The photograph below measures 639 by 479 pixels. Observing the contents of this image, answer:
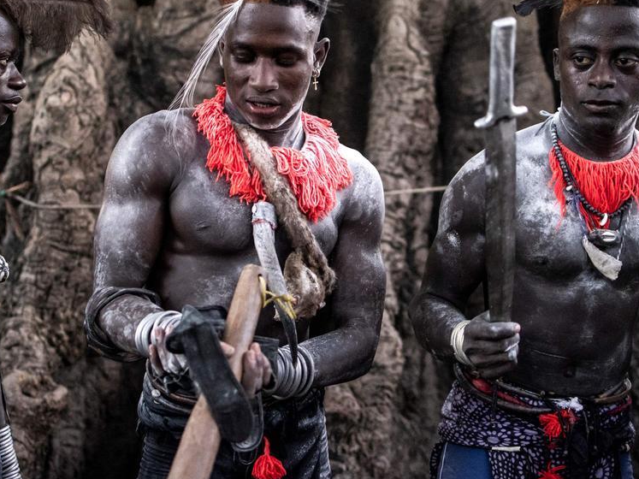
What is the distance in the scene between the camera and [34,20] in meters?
3.01

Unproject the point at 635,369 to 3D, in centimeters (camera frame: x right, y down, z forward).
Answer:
(177, 73, 523)

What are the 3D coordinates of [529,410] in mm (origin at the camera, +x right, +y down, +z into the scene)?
(702, 575, 3111)

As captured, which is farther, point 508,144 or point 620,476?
point 620,476

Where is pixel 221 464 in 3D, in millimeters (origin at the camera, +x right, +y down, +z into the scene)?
(-313, 719, 2919)

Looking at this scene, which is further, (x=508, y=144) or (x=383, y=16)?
(x=383, y=16)

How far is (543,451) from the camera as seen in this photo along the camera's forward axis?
10.2ft

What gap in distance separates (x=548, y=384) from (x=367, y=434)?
1.68 metres

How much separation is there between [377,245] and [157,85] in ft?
8.32

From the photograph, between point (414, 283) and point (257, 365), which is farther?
point (414, 283)

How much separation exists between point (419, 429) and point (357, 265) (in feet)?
7.78

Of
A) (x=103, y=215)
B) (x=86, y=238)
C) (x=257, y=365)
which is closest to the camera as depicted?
(x=257, y=365)

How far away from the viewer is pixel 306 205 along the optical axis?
2.93m

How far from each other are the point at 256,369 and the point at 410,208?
3092 mm

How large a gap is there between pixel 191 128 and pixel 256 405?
1002 millimetres

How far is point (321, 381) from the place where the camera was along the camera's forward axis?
2.88 meters

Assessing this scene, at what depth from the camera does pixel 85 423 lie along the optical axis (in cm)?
488

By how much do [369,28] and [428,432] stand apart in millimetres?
2506

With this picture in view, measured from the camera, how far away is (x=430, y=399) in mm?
5349

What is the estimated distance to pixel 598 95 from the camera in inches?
122

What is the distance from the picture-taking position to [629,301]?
10.4ft

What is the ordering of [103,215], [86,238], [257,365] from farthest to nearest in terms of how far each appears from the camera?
[86,238], [103,215], [257,365]

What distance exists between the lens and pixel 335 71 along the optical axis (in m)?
5.76
